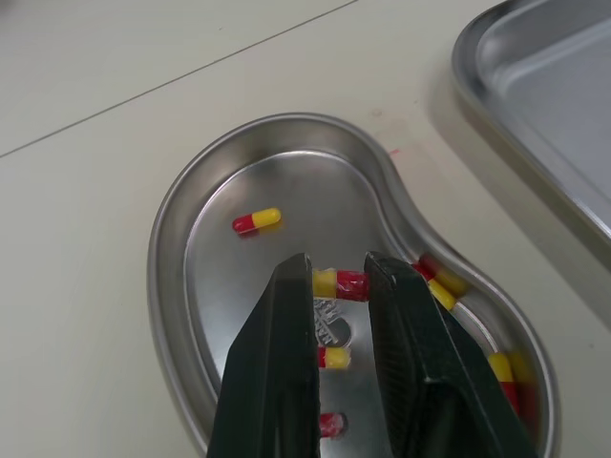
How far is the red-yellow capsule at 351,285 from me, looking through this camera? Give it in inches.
3.8 in
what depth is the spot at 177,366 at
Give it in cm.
14.3 cm
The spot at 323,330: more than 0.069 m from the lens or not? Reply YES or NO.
YES
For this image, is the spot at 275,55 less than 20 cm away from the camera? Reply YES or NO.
NO
